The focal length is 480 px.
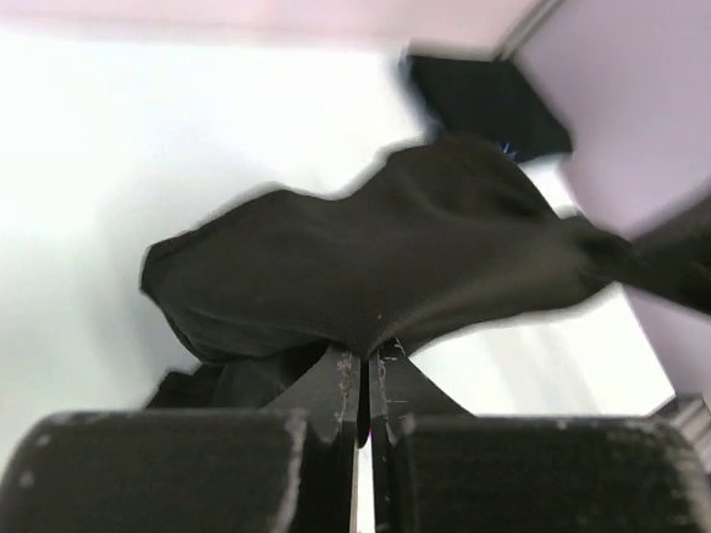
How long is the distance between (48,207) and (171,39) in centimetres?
28.1

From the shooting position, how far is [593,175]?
854 millimetres

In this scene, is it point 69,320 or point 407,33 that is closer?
point 69,320

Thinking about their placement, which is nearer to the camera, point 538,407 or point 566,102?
point 538,407

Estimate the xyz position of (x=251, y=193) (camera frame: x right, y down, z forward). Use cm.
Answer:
(-12.4, -8.6, 57.1)

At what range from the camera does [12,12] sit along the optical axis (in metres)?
0.520

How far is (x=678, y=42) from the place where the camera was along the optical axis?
703 millimetres

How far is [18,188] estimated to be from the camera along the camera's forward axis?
46.2 cm

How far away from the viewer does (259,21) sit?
25.65 inches

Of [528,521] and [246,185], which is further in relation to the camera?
[246,185]

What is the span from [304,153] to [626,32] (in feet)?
1.873

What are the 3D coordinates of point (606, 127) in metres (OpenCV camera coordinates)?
(0.438, -0.242, 0.817)

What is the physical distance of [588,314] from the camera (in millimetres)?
748

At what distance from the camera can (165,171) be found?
0.535 metres

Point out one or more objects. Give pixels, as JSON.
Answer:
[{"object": "cloth", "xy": [378, 263]}]

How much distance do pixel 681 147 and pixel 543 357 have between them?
15.98 inches

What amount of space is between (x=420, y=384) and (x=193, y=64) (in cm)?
62.9

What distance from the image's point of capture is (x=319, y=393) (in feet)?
0.287
